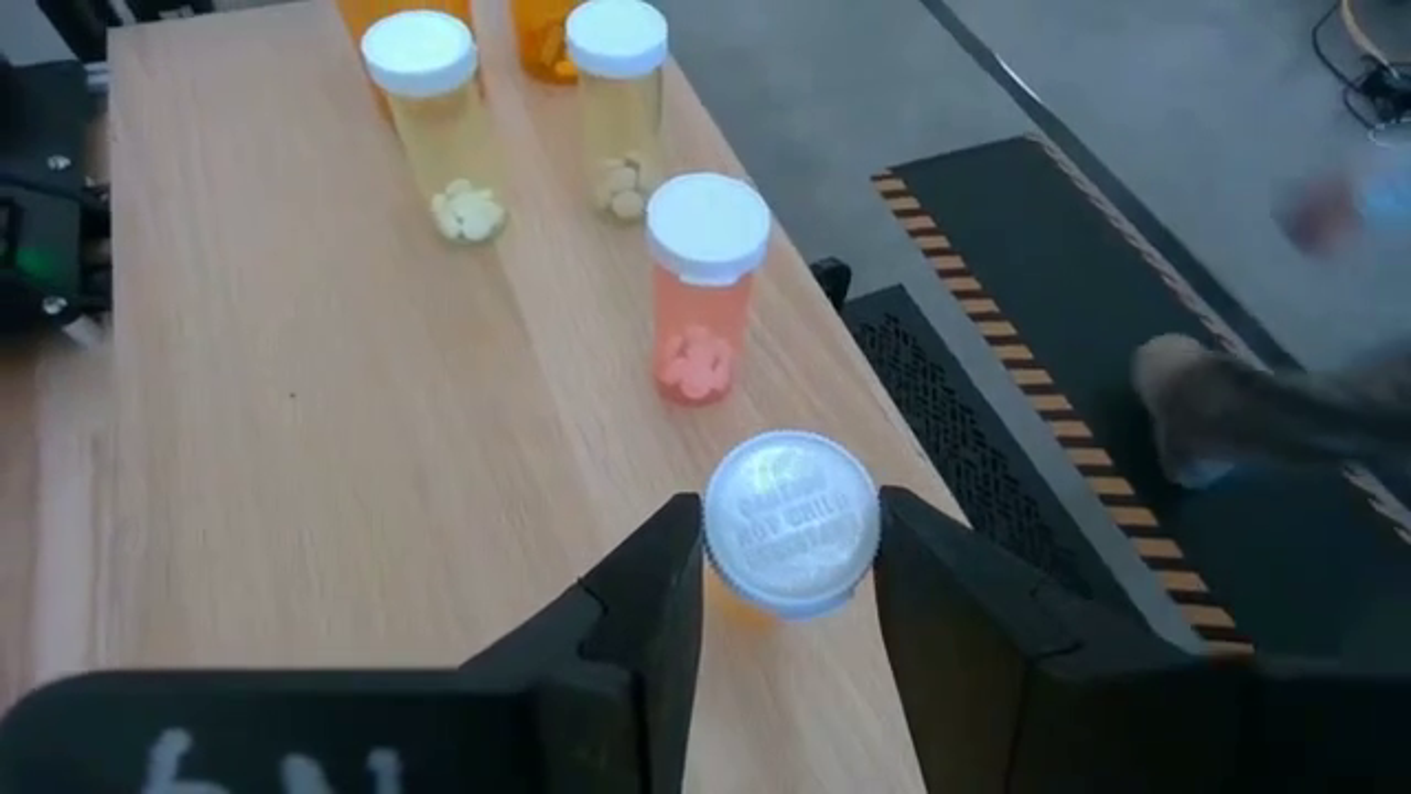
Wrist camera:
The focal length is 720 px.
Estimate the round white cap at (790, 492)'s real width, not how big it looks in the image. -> 26 millimeters
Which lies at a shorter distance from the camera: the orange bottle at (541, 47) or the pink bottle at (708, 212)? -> the pink bottle
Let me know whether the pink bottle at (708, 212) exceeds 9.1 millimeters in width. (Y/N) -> Y
